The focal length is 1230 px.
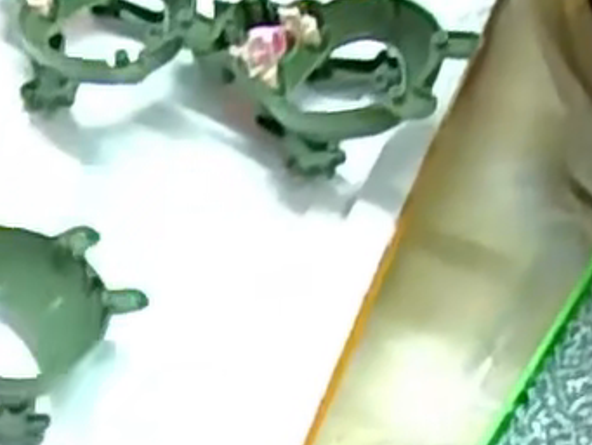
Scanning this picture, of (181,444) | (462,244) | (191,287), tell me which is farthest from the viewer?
(462,244)

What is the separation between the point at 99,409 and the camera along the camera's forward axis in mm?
363

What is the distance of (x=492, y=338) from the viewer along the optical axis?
16.09 inches

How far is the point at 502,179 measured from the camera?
1.450 feet

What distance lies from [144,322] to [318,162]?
0.253 feet

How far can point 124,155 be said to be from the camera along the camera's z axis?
0.412 metres

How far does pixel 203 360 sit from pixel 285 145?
0.084m

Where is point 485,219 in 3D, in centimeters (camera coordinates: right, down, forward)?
(6.5, -0.1, 43.3)

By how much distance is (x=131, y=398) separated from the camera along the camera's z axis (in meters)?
0.364

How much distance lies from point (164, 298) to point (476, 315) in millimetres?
105

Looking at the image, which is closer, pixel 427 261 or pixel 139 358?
pixel 139 358

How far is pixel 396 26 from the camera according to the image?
1.349 feet

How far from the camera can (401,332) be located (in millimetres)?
411

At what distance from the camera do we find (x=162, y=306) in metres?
0.386

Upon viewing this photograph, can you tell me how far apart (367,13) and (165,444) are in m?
0.159

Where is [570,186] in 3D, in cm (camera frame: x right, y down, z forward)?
(9.4, -1.2, 43.5)

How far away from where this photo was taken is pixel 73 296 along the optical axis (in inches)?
14.25

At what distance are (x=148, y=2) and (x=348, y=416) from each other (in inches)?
6.37

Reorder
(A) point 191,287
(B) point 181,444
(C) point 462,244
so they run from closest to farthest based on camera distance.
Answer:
(B) point 181,444 → (A) point 191,287 → (C) point 462,244

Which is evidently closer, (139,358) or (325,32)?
(139,358)

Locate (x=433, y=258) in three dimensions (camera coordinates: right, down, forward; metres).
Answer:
(0.046, 0.012, 0.425)

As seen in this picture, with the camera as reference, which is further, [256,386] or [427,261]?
[427,261]

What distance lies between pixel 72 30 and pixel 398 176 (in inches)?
5.33
